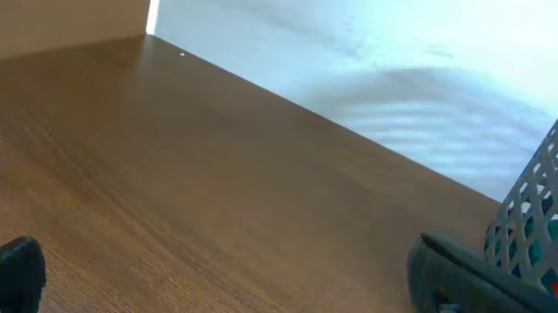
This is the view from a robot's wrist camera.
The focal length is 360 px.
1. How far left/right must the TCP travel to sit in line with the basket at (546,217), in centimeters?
26.4 centimeters right or so.
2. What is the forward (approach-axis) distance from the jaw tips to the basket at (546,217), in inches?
The basket at (546,217) is 6.6 inches ahead.
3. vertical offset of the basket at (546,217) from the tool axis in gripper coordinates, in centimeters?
Go 13.0 centimeters down.
